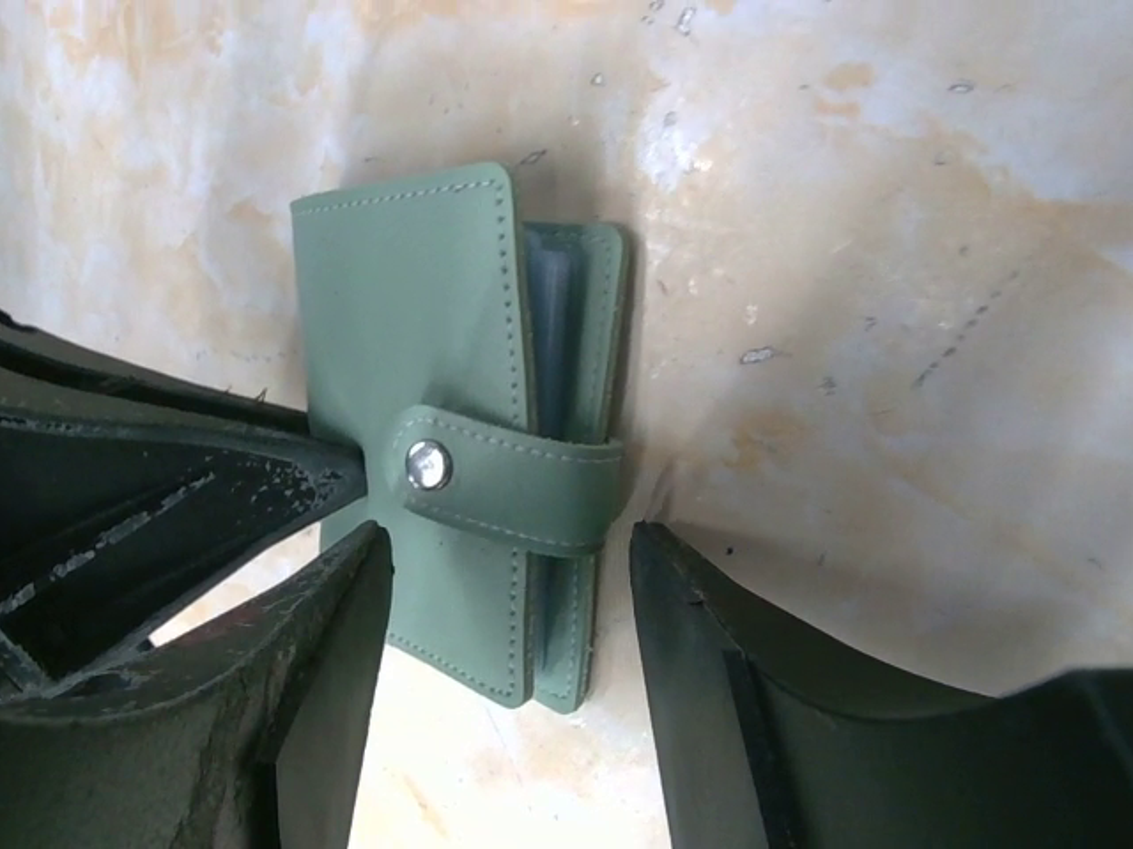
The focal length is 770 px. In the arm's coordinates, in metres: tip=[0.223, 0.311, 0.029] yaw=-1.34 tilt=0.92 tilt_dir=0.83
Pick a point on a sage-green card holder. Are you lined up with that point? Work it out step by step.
Sage-green card holder: at (489, 499)
Spot straight below the gripper: (515, 534)
Gap right in the image ≈ -0.002 m
Gap up in the image ≈ 0.008 m
Image right, in the arm's axes = (cos(yaw), sin(yaw)) = (cos(-1.34), sin(-1.34)) = (0.229, -0.973)
Image up, in the arm's axes = (-sin(yaw), cos(yaw)) = (0.973, 0.229)
Move = gap right × image right + gap up × image up = -0.002 × (0.229, -0.973) + 0.008 × (0.973, 0.229) = (0.007, 0.004) m
New position = tip + move = (0.223, 0.311) + (0.007, 0.004) = (0.230, 0.315) m
Distance to move = √(0.007² + 0.004²) = 0.008 m
Lined up (within 0.02 m)? 0.008 < 0.02, so yes
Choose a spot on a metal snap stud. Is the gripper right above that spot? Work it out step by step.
Metal snap stud: at (427, 460)
Spot straight below the gripper: (515, 534)
Gap right in the image ≈ -0.014 m
Gap up in the image ≈ 0.015 m
Image right, in the arm's axes = (cos(yaw), sin(yaw)) = (cos(-1.34), sin(-1.34)) = (0.229, -0.973)
Image up, in the arm's axes = (-sin(yaw), cos(yaw)) = (0.973, 0.229)
Move = gap right × image right + gap up × image up = -0.014 × (0.229, -0.973) + 0.015 × (0.973, 0.229) = (0.011, 0.017) m
New position = tip + move = (0.223, 0.311) + (0.011, 0.017) = (0.234, 0.328) m
Distance to move = √(0.011² + 0.017²) = 0.02025 m
Lined up (within 0.02 m)? 0.02025 ≥ 0.02, so no
